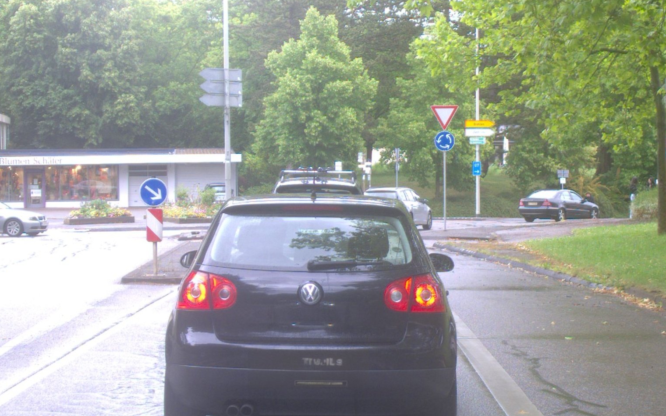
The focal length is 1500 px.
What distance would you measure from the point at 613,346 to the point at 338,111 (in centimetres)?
6469

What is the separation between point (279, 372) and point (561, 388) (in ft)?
14.1

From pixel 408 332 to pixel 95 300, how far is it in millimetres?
11668

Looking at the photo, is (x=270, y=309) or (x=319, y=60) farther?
(x=319, y=60)

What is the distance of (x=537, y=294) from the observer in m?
21.5

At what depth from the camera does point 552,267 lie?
88.7ft

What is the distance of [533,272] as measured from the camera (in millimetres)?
27018

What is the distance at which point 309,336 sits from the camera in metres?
8.18

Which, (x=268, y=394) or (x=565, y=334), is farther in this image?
(x=565, y=334)

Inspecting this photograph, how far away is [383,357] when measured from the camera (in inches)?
321

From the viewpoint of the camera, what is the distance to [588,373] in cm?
1271

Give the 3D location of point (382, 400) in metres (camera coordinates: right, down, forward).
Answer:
(0.27, 1.04, 8.13)

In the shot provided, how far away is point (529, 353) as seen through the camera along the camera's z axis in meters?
14.0

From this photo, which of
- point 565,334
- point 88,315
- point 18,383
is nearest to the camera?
point 18,383

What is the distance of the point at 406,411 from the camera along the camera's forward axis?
323 inches

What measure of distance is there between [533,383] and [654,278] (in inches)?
403

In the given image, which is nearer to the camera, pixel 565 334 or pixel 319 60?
pixel 565 334

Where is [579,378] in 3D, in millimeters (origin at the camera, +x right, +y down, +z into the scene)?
(2029, 1394, 12379)

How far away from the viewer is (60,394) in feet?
35.9

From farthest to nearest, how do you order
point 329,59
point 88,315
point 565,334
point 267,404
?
1. point 329,59
2. point 88,315
3. point 565,334
4. point 267,404

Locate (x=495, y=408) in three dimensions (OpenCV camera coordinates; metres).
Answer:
(1.14, 1.40, 10.59)

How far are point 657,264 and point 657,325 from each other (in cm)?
800

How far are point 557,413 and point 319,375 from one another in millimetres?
2907
